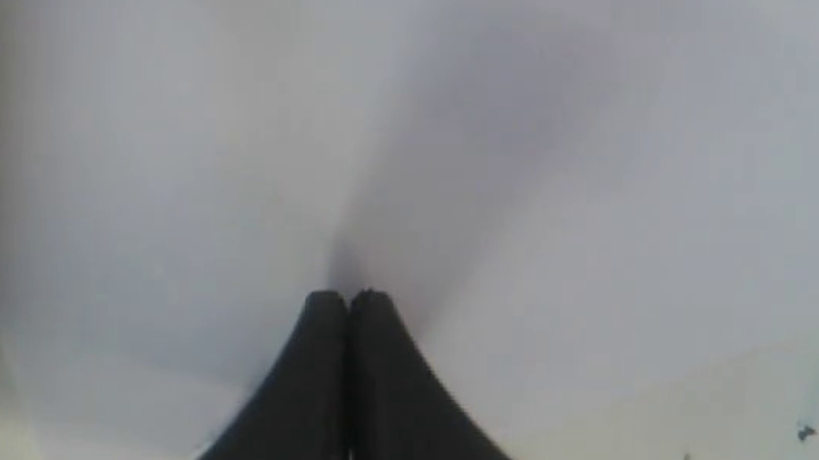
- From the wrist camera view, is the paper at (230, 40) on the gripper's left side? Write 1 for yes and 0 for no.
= 1
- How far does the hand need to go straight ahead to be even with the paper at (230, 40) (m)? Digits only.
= 0.017
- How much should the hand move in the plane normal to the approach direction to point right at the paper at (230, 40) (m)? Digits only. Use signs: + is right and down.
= -0.018, -0.046
